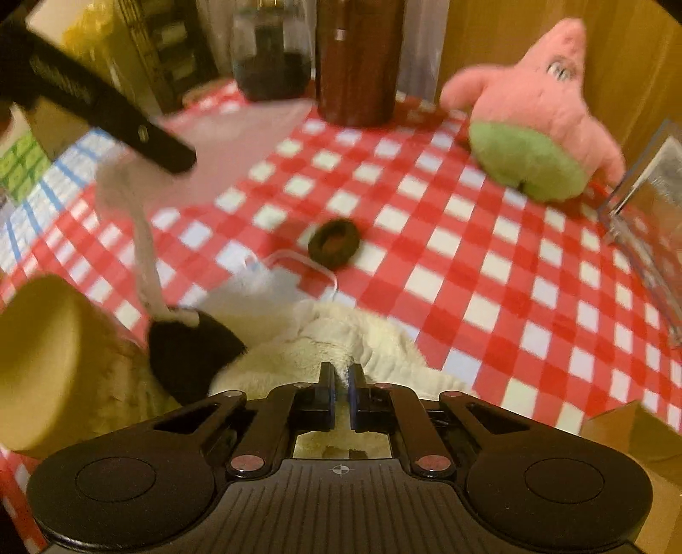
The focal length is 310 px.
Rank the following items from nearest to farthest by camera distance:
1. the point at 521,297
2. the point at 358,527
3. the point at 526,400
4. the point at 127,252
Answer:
the point at 358,527, the point at 526,400, the point at 521,297, the point at 127,252

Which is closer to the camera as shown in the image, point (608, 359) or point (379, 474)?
point (379, 474)

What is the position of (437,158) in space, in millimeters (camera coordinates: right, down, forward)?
(117, -163, 345)

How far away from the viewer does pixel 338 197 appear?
12.25 inches

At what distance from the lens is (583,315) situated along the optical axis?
0.237 meters

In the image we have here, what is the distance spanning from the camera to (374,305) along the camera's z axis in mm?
246

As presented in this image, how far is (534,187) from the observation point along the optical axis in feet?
0.970

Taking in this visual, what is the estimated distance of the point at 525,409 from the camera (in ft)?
0.650

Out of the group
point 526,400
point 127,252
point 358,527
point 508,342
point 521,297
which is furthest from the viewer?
point 127,252

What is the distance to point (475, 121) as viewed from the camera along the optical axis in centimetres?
29.5

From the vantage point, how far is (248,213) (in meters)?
0.302

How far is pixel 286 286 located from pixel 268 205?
101 mm

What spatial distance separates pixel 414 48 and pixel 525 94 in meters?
0.979

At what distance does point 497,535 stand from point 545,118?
0.337 metres

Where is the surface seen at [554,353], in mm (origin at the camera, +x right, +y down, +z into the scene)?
(179, 50, 220)

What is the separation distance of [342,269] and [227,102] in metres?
0.385

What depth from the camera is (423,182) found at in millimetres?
322

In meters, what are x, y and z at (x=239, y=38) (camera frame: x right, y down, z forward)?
(-0.151, -0.385, 0.348)

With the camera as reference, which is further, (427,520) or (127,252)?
(127,252)

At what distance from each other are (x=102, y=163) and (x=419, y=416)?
19.4 cm

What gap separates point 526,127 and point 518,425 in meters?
0.304

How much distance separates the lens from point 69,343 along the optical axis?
91mm
